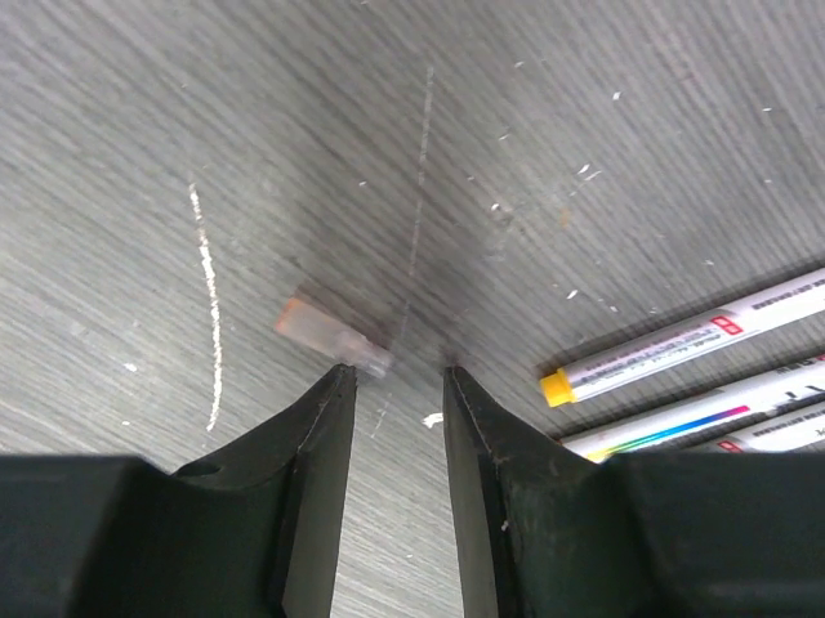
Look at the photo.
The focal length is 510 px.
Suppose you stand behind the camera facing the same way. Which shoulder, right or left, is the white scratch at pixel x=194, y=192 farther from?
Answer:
right
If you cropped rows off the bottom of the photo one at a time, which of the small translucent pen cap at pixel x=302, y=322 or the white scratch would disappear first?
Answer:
the small translucent pen cap
